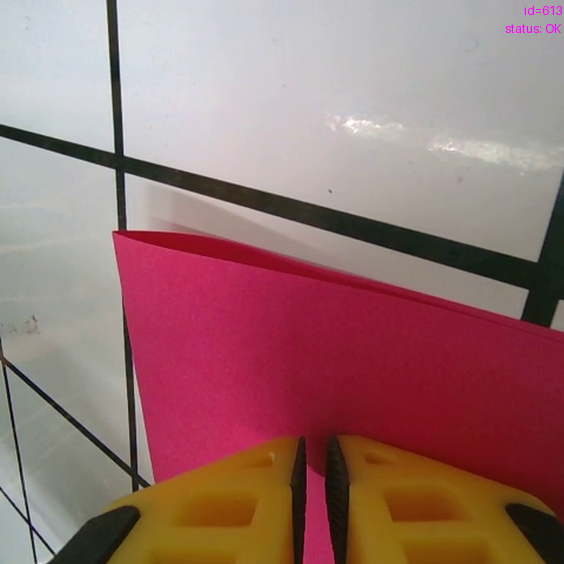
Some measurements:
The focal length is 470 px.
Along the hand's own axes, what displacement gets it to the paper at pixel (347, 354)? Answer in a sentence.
Travel 0.4 centimeters to the right, 2.4 centimeters up and 0.2 centimeters forward.
